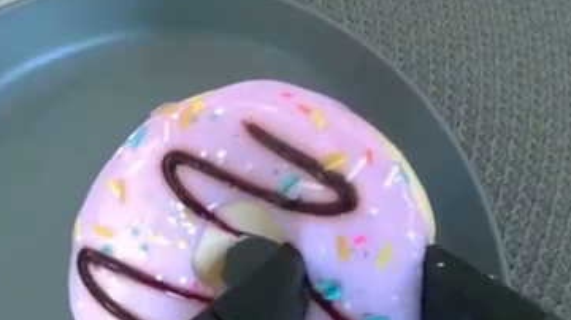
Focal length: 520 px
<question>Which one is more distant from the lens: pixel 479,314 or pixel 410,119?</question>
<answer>pixel 410,119</answer>
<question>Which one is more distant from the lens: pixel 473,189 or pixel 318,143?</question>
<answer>pixel 473,189</answer>
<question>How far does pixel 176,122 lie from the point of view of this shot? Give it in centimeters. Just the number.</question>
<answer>11.4</answer>
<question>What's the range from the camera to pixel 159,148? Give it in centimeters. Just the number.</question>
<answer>11.4</answer>
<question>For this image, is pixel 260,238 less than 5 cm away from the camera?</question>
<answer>no</answer>
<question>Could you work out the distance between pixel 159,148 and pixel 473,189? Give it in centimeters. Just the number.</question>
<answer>8.1</answer>
